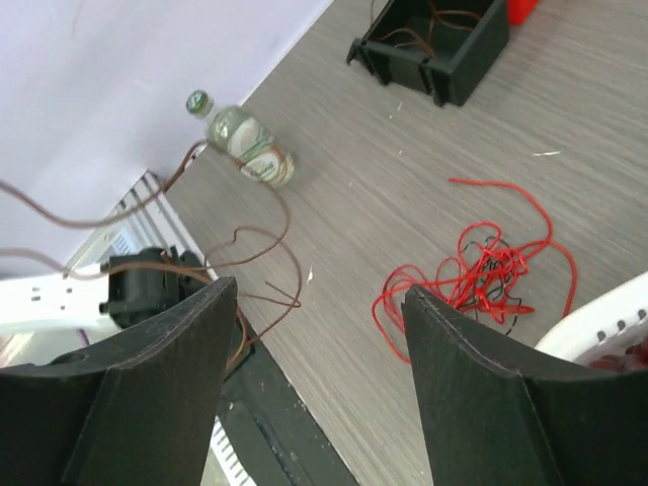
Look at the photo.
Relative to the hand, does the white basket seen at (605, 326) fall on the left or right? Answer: right
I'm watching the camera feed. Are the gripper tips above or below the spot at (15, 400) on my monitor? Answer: above
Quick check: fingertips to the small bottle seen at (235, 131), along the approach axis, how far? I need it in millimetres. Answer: 309
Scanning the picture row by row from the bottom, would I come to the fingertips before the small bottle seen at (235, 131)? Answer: yes
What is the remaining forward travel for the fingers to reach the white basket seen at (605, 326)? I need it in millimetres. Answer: 23
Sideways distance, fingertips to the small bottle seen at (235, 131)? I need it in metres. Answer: left 0.10
